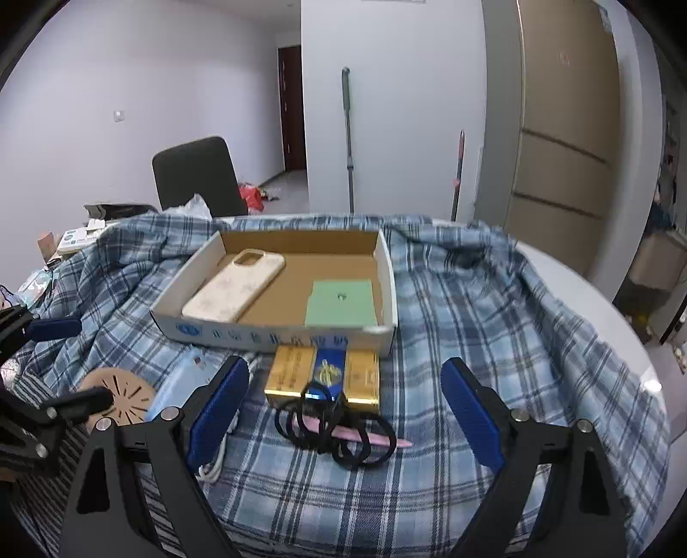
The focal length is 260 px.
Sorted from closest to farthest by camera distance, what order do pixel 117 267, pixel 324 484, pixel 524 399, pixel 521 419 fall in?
pixel 521 419 → pixel 324 484 → pixel 524 399 → pixel 117 267

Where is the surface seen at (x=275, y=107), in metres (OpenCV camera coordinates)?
(-1.013, -2.719, 3.238)

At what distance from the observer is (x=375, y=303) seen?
0.948ft

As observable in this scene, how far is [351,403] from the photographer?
0.18 metres

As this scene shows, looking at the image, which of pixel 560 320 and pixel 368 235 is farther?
pixel 368 235

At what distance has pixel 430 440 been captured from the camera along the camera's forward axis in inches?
6.14

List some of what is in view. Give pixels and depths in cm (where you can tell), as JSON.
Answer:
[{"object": "cream phone case", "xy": [236, 286], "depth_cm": 30.0}, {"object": "dark chair", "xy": [196, 178], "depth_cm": 92.9}, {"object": "tan round silicone disc", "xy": [123, 393]}, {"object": "cardboard box", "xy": [275, 333], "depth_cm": 21.3}, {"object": "pink strip", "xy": [344, 434], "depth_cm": 16.7}]

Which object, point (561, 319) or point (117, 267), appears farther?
point (117, 267)

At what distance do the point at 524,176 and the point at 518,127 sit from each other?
0.19m

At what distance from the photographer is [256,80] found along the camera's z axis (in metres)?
2.56

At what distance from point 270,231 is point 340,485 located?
0.32m

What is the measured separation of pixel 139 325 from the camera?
10.20 inches

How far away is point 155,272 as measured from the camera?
35.0cm

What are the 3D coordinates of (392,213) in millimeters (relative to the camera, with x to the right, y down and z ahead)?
(283, -413, 1424)

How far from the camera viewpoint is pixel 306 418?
0.17 metres

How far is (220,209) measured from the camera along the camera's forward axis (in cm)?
108.0

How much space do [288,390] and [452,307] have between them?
0.661 feet

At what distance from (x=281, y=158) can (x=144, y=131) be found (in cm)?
271.1
